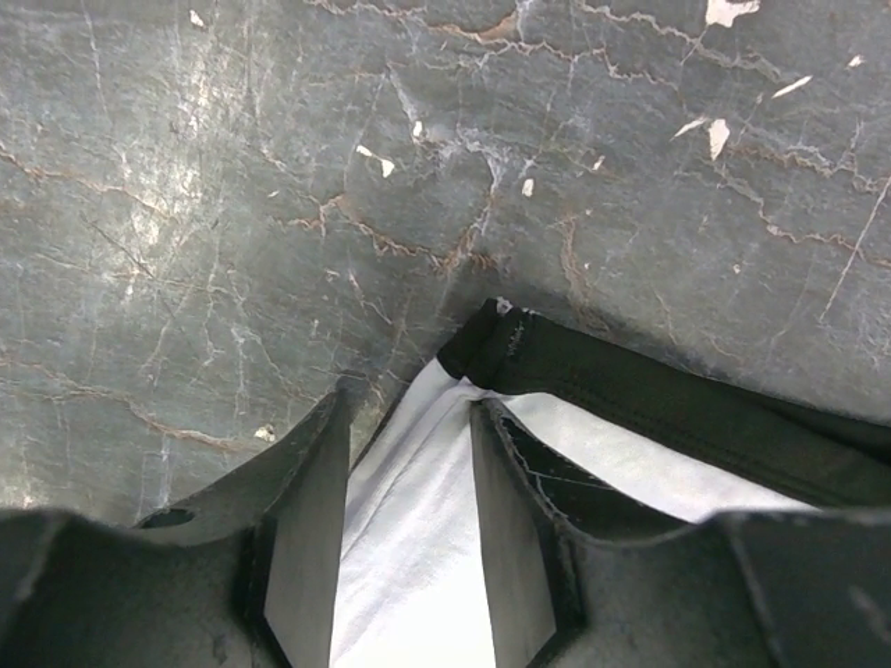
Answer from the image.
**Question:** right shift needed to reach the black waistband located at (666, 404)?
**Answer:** Yes

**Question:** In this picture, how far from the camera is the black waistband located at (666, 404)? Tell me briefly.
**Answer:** Looking through the camera, the black waistband located at (666, 404) is about 15.3 centimeters away.

